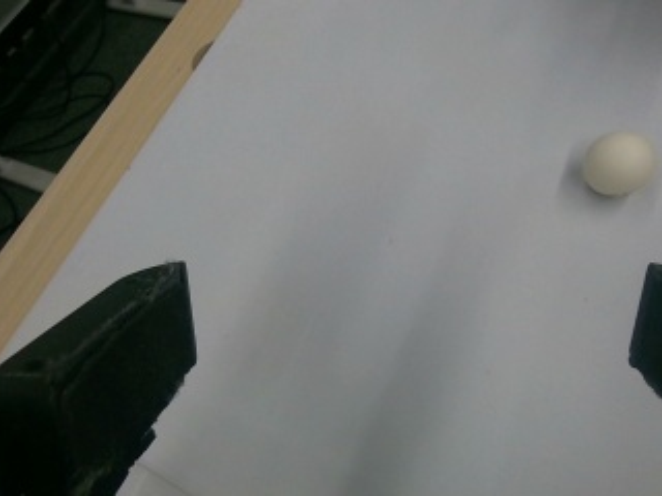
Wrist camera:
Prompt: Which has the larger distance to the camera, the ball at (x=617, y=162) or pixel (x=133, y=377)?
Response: the ball at (x=617, y=162)

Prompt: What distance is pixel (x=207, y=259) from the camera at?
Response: 13.3 in

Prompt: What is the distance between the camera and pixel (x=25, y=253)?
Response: 16.3 in

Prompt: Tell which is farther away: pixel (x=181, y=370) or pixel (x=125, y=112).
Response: pixel (x=125, y=112)

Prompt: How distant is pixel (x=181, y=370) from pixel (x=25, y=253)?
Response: 16.1 in

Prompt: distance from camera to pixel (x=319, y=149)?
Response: 13.9 in

